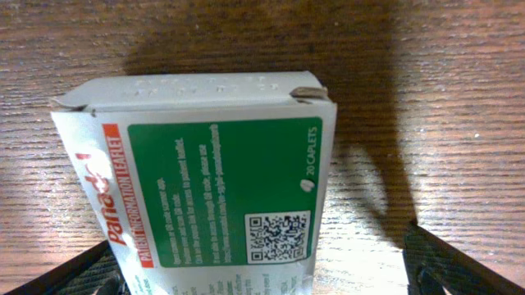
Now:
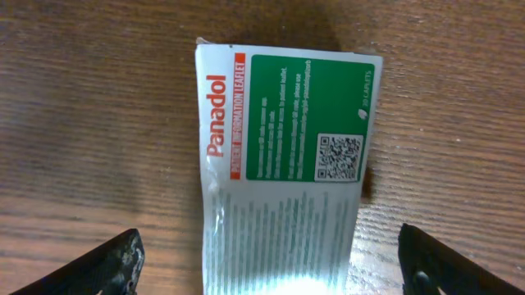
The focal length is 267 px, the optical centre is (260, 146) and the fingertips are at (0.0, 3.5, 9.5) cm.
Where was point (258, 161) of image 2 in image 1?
[172, 249]
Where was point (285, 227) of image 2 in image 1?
out of view
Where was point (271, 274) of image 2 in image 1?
out of view
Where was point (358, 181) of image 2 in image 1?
[308, 257]
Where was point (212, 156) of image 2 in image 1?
[116, 243]
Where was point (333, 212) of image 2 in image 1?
[277, 291]
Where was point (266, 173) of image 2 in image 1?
[184, 259]
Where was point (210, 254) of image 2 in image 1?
out of view
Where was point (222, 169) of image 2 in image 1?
[131, 257]
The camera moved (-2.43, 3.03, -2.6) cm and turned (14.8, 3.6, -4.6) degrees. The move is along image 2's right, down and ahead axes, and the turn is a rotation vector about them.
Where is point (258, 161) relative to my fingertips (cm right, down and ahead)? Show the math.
In image 1: (172, 249)
Lens distortion: small
Without the rotation = (172, 249) rotated by (-14.8, -3.6, 4.6) degrees = (125, 333)
Shift in y = 333 - 161 = 172 px
Pixels from centre = 333 - 146 = 187 px
Depth = (focal length * move down - pixels from centre * move ahead) / shift = (267 * 3.03 - 187 * (-2.6)) / 172 = (809.01 - (-486.2)) / 172 = 1295.21 / 172 = 7.5 cm
Right of the camera = (x - centre x) * depth / focal length = (258 - 260) * 7.5 / 267 = -0.1 cm
Down from the camera = (y - centre y) * depth / focal length = (161 - 146) * 7.5 / 267 = 0.4 cm
Offset = (right, down, depth) - fingertips = (-0.1, 0.4, 7.5) - (0.0, 3.5, 9.5) = (-0.1, -3.1, -2.0) cm
Would closing now pinch that exact spot? no
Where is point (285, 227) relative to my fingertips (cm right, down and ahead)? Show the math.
In image 1: out of view, so can't triangulate
Estimated depth ≈ 8.0 cm
Right of the camera = (x - centre x) * depth / focal length = (285 - 260) * 8.0 / 267 = 0.7 cm
Down from the camera = (y - centre y) * depth / focal length = (227 - 146) * 8.0 / 267 = 2.4 cm
Offset = (right, down, depth) - fingertips = (0.7, 2.4, 8.0) - (0.0, 3.5, 9.5) = (0.7, -1.1, -1.5) cm
Would closing now pinch that exact spot? maybe
